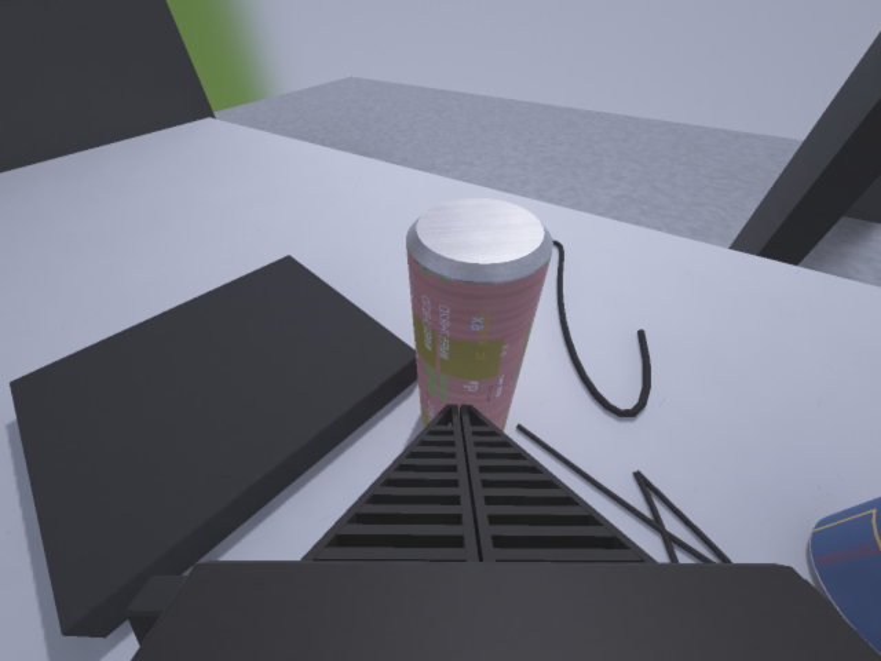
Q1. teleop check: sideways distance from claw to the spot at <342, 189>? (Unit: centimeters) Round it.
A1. 13 centimeters left.

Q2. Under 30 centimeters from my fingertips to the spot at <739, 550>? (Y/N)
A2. Y.

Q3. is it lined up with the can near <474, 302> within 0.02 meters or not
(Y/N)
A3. N.

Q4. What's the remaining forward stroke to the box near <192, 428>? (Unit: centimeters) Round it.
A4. 5 centimeters.

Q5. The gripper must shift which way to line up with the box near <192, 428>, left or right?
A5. Left.

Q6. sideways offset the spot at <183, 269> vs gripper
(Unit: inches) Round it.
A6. 10 inches left.

